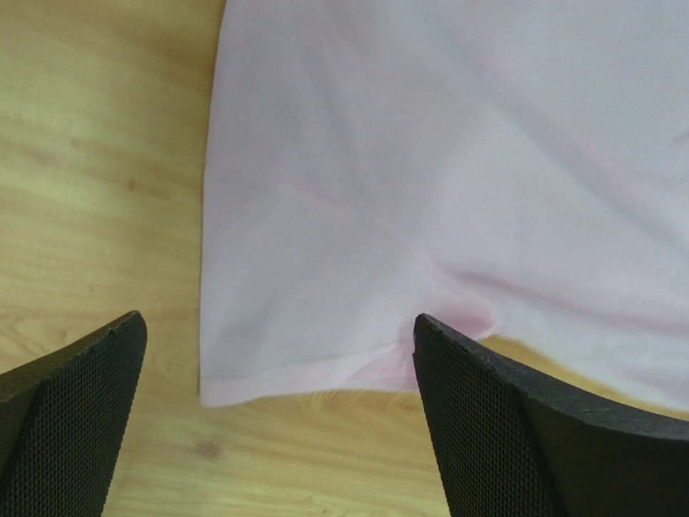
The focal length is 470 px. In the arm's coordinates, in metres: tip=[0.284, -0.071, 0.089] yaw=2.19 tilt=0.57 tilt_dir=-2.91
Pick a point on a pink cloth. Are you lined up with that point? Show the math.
Pink cloth: at (470, 149)
Going straight down, the gripper lands at: (237, 240)
Gap right in the image ≈ 0.122 m
Gap up in the image ≈ 0.042 m
Image right, in the arm's axes = (cos(yaw), sin(yaw)) = (cos(2.19), sin(2.19)) = (-0.580, 0.814)
Image up, in the arm's axes = (-sin(yaw), cos(yaw)) = (-0.814, -0.580)
Move = gap right × image right + gap up × image up = 0.122 × (-0.580, 0.814) + 0.042 × (-0.814, -0.580) = (-0.105, 0.075) m
Target = tip + move = (0.284, -0.071) + (-0.105, 0.075) = (0.179, 0.004) m
Length of the move = √((-0.105)² + 0.075²) = 0.129 m
Lined up (within 0.02 m)? 0.129 ≥ 0.02, so no
